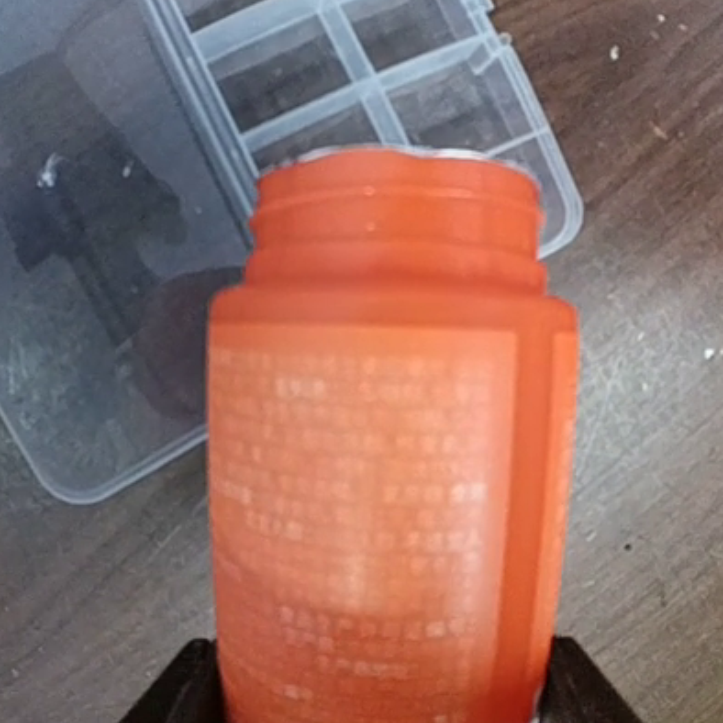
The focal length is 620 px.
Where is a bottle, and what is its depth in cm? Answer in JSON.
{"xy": [395, 358], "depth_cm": 6.4}
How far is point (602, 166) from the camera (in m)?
0.151
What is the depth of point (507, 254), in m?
0.074
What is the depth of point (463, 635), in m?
0.066
